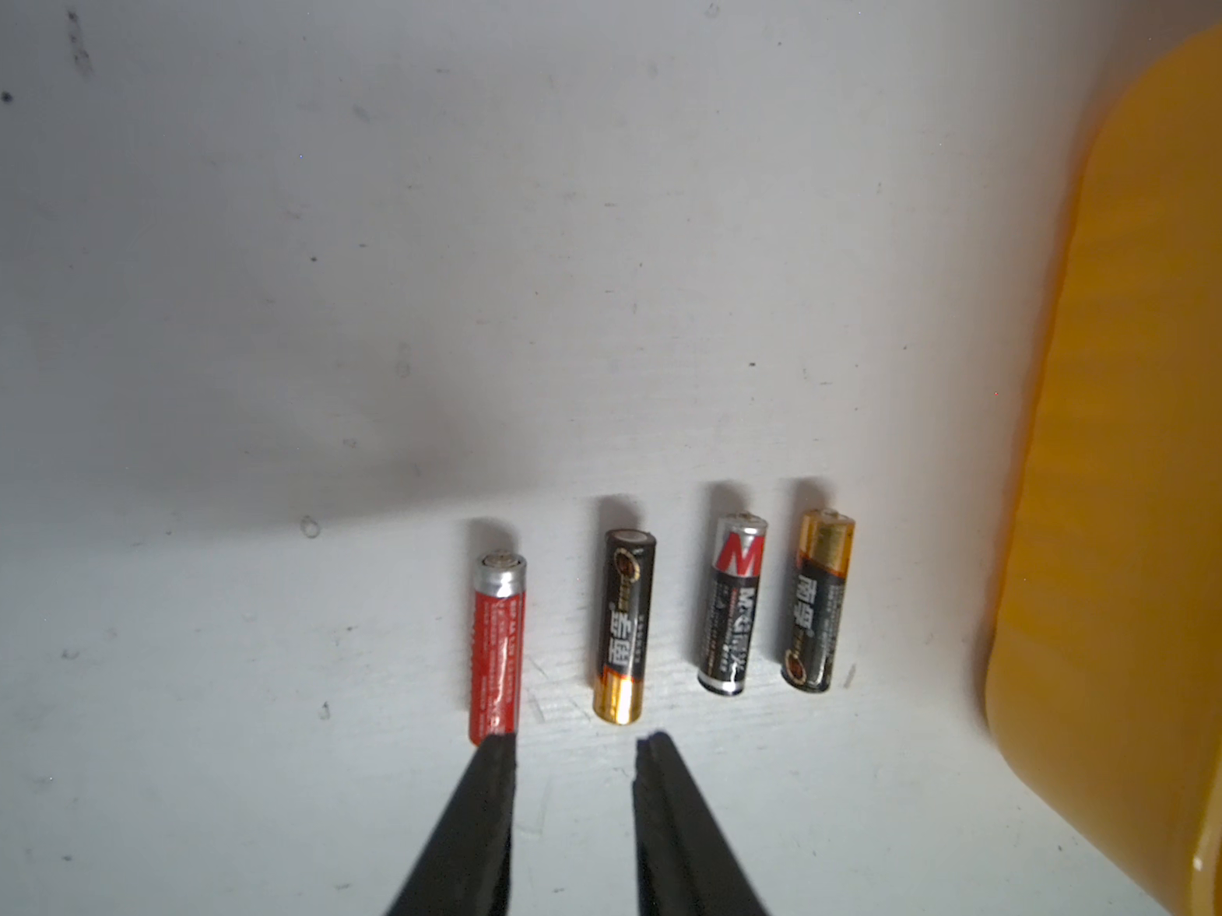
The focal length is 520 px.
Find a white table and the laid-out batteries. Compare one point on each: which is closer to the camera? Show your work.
White table: pixel (202, 282), depth ≈ 12.2 cm
Laid-out batteries: pixel (728, 604), depth ≈ 14.5 cm
Depths: 12.2 < 14.5
Closer: white table
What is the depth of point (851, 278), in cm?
14.8
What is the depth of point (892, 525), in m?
0.163
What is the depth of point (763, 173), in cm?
13.9
